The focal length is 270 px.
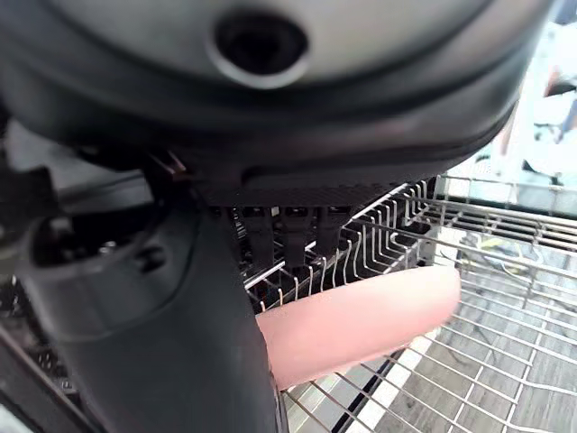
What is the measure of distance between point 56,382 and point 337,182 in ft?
0.603

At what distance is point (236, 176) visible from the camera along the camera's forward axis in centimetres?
6.7

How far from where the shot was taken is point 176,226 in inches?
2.23

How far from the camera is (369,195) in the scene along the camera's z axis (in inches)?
3.42

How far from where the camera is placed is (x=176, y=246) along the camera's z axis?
56mm

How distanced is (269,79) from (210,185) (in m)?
0.030

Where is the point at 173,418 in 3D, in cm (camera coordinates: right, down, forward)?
(-2.9, 4.8, 6.9)

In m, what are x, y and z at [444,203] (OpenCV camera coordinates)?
(0.242, -0.035, 0.423)

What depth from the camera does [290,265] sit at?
0.167 m

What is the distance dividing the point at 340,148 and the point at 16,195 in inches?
3.87

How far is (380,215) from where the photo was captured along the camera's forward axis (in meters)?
0.368

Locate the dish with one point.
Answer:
(361, 321)

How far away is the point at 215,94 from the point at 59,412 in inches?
7.68

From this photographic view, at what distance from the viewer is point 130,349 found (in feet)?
0.177

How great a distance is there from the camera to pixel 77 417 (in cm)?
15.3

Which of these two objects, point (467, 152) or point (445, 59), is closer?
point (445, 59)

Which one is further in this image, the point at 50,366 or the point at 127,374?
the point at 50,366

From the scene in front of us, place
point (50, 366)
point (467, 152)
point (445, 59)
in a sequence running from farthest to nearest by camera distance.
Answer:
point (50, 366)
point (467, 152)
point (445, 59)
